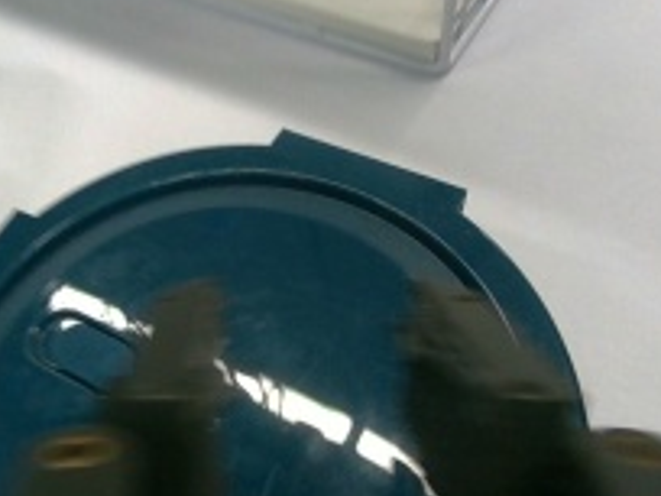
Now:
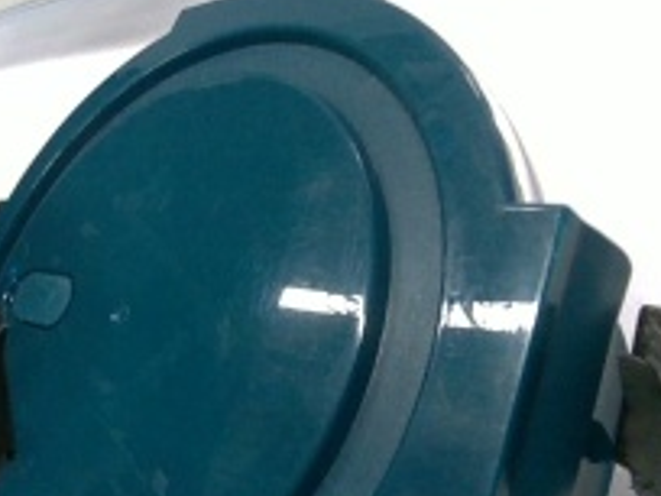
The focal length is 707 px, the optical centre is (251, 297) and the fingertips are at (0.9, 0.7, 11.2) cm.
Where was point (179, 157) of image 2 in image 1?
[275, 288]
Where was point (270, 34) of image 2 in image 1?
[383, 210]
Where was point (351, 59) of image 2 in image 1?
[461, 279]
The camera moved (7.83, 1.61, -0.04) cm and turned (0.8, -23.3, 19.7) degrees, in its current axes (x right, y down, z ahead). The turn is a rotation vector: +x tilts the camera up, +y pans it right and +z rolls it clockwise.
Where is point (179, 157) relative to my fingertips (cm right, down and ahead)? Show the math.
Same point in image 1: (275, 288)
Lens distortion: small
Corrected for the turn = (275, 288) rotated by (-0.8, 23.3, -19.7) degrees = (575, 236)
Disparity in x = 575 - 179 = 396 px
Pixels from centre = 575 - 251 = 324 px
Depth = (focal length · move right - pixels from centre · move ahead) / disparity = (707 · 7.83 - 324 · (-0.04)) / 396 = (5535.81 - (-12.96)) / 396 = 5548.77 / 396 = 14.0 cm
Right of the camera = (x - centre x) · depth / focal length = (179 - 251) · 14.0 / 707 = -1.4 cm
Down from the camera = (y - centre y) · depth / focal length = (157 - 297) · 14.0 / 707 = -2.8 cm
Offset = (right, down, depth) - fingertips = (-1.4, -2.8, 14.0) - (0.9, 0.7, 11.2) = (-2.3, -3.5, 2.8) cm
Between the fingers? no
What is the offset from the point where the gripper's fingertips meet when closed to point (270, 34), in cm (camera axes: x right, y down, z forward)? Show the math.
Same point in image 1: (383, 210)
Lens distortion: small
Corrected for the turn = (383, 210) rotated by (-0.8, 23.3, -19.7) degrees = (672, 105)
Disparity in x = 672 - 270 = 402 px
Pixels from centre = 672 - 251 = 421 px
Depth = (focal length · move right - pixels from centre · move ahead) / disparity = (707 · 7.83 - 421 · (-0.04)) / 402 = (5535.81 - (-16.84)) / 402 = 5552.65 / 402 = 13.8 cm
Right of the camera = (x - centre x) · depth / focal length = (270 - 251) · 13.8 / 707 = 0.4 cm
Down from the camera = (y - centre y) · depth / focal length = (34 - 297) · 13.8 / 707 = -5.1 cm
Offset = (right, down, depth) - fingertips = (0.4, -5.1, 13.8) - (0.9, 0.7, 11.2) = (-0.5, -5.8, 2.6) cm
Between the fingers? no
